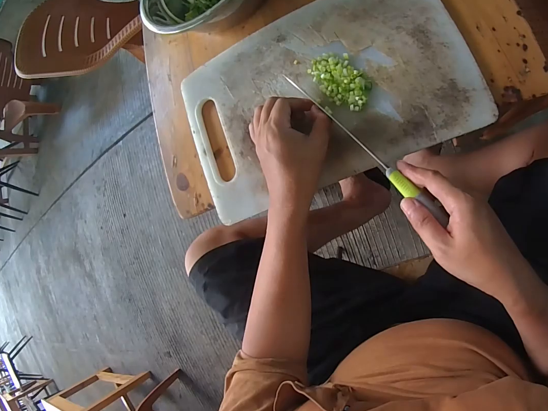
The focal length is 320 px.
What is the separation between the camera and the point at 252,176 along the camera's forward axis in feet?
1.41

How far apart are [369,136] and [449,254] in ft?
0.57

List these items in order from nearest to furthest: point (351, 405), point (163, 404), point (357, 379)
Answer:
point (351, 405), point (357, 379), point (163, 404)

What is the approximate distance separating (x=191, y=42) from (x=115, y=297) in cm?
150.0

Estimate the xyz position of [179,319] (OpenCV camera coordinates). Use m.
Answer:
(-0.444, 0.505, 1.327)

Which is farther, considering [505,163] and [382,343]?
[505,163]

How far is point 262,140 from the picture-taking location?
0.36 meters

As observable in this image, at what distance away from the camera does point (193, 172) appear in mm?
481

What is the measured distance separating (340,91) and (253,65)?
0.14 metres

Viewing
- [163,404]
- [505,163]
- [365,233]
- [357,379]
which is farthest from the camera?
[163,404]

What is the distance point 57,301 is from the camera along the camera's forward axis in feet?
6.37

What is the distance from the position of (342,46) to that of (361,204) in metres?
0.41

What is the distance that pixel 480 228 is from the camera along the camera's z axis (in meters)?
0.23

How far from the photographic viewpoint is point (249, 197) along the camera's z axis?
43.3 cm

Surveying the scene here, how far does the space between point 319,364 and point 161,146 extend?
43.8cm

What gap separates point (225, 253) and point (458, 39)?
1.565 feet

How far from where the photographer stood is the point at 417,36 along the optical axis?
0.32 meters

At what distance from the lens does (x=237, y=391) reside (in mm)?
327

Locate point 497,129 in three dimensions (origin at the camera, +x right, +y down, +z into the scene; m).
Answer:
(0.563, -0.207, 0.643)

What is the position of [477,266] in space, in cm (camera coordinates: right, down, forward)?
(17.3, 5.2, 22.6)

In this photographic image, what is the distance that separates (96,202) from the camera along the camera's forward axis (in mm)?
1537

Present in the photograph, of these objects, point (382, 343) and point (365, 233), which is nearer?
point (382, 343)
